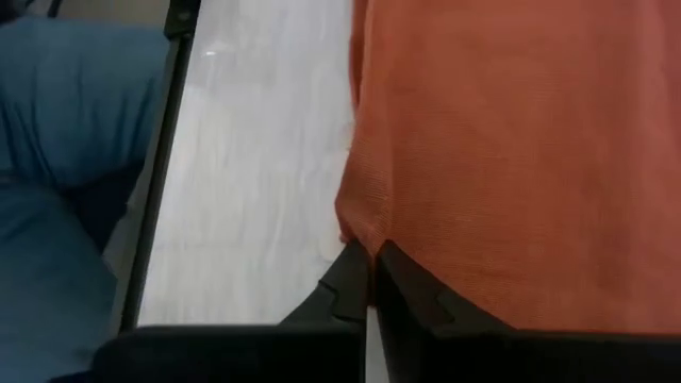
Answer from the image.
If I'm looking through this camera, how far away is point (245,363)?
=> 3.6 centimeters
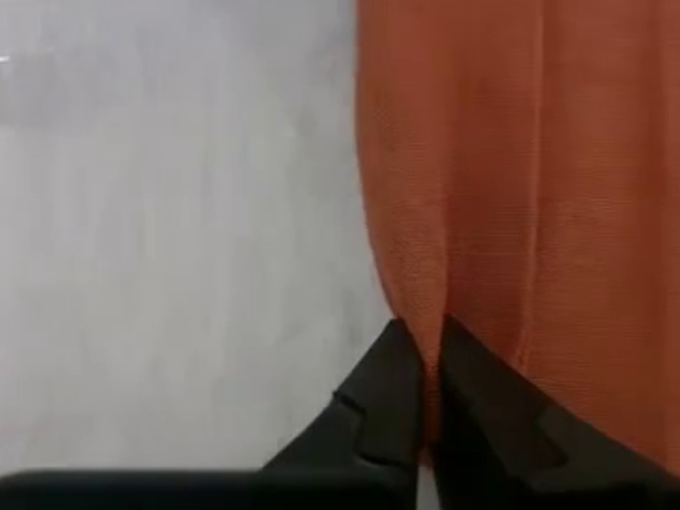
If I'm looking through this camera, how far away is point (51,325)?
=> 11.9 centimeters
